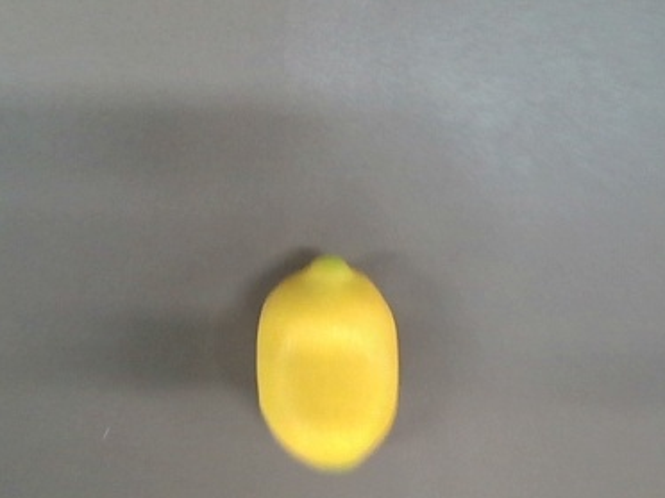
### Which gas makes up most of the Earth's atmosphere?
Nitrogen.

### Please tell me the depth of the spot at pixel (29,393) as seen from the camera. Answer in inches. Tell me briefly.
About 13.0 inches.

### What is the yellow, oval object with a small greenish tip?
It is a lemon, either real or a replica.

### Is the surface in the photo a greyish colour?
Yes, it's grey.

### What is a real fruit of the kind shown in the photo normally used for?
It is normally used to add sour juice or zest to food and drinks.

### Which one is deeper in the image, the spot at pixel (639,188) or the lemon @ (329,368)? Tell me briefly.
Probably the spot at pixel (639,188).

